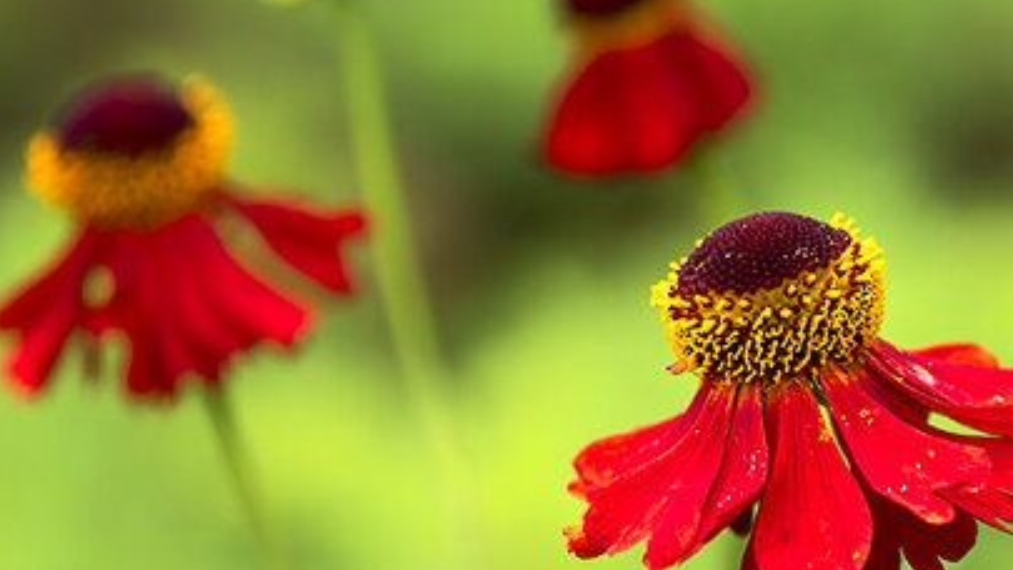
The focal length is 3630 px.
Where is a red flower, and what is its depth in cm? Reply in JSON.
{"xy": [814, 431], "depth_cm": 31.6}
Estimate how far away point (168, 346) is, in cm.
40.1
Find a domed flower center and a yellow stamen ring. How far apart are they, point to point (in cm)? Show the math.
Domed flower center: pixel (774, 298), depth ≈ 31.9 cm
Yellow stamen ring: pixel (138, 173), depth ≈ 41.5 cm
Offset in the image plane ≈ 7.8 cm
Depth offset = 41.5 - 31.9 = 9.6 cm
Straight-line distance = √(offset in the image plane² + depth offset²) = √(7.8² + 9.6²) = 12.4 cm
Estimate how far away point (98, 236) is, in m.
0.41
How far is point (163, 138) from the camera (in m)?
0.42
